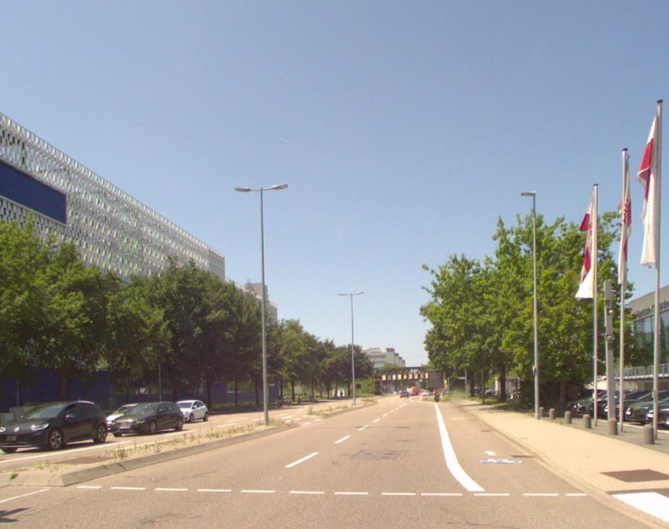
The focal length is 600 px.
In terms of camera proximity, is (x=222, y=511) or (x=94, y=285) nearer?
(x=222, y=511)

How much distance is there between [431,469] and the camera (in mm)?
11147

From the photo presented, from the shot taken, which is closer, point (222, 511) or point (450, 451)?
point (222, 511)

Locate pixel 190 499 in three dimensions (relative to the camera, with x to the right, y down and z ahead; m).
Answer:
(-2.08, 3.29, 8.11)

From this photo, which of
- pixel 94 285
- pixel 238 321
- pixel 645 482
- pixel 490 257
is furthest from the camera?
pixel 238 321

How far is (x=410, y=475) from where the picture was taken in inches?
410

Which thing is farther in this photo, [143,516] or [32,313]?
[32,313]

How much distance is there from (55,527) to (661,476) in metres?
9.03

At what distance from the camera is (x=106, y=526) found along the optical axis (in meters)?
6.44

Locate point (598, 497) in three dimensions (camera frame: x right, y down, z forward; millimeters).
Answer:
(3734, 3225, 8015)

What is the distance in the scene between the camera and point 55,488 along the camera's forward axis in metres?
9.09

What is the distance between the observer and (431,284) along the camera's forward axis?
3994cm

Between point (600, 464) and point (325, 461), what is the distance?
565cm

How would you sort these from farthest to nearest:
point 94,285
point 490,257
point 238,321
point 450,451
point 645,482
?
point 238,321
point 94,285
point 490,257
point 450,451
point 645,482

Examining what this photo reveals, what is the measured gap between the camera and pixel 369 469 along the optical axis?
1122cm

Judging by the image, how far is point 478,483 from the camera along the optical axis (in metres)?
9.28

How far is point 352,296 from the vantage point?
2187 inches

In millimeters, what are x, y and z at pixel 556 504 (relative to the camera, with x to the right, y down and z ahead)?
(2903, 3081, 7399)

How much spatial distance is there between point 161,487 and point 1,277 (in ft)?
91.1

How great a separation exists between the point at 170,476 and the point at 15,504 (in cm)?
311

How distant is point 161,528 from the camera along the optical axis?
6.30 metres

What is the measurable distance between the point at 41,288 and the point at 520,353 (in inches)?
1050

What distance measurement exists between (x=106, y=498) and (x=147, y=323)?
40324 mm
